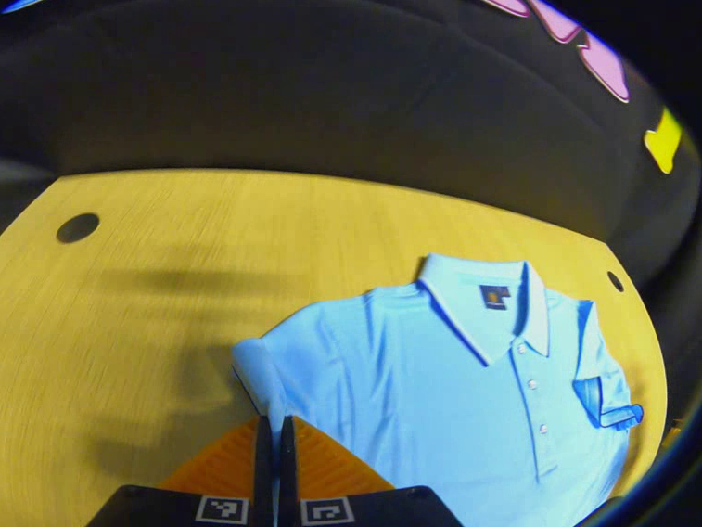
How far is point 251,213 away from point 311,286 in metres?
0.119

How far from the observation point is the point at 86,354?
13.7 centimetres

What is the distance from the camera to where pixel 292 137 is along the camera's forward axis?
0.304 metres

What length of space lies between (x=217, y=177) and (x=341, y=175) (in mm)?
157

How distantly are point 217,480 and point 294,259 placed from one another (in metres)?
0.211

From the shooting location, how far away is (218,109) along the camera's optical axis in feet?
0.809

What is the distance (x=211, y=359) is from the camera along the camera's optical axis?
17.0cm

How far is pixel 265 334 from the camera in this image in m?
0.196

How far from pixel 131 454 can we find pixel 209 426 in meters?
0.056

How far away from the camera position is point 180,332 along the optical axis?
0.177 metres

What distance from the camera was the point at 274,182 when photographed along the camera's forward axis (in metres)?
0.349

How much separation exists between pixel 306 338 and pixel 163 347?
0.328 ft

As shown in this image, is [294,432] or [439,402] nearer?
[294,432]

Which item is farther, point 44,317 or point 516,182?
point 516,182

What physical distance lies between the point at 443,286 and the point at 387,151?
0.615ft

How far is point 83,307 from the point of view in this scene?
0.162m

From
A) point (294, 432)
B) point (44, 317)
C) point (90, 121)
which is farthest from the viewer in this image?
point (90, 121)

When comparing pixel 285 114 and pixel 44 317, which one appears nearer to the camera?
pixel 44 317

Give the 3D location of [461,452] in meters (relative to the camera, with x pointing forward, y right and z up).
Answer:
(0.154, 0.084, -0.138)

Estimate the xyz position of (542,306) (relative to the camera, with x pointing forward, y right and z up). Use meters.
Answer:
(0.281, 0.219, -0.046)

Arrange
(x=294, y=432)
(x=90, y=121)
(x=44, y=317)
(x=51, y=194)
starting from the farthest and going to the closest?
(x=51, y=194) > (x=90, y=121) > (x=44, y=317) > (x=294, y=432)

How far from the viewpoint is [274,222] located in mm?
290

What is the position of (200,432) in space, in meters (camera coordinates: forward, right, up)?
(0.131, -0.082, -0.111)
